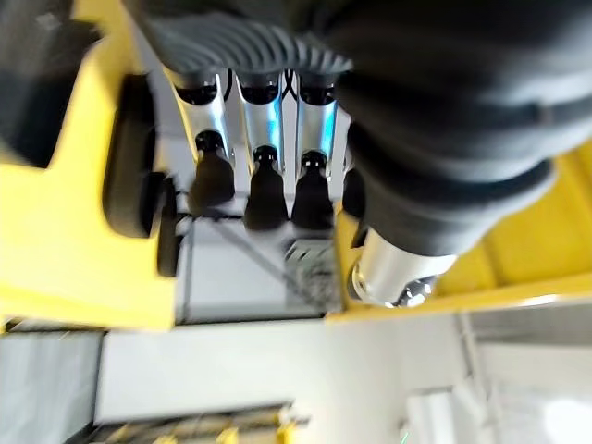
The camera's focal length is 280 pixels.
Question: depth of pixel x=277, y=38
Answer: 6.8cm.

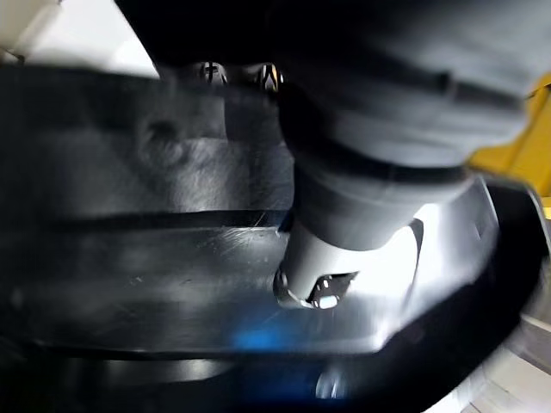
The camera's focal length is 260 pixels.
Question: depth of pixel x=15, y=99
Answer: 14.0cm.

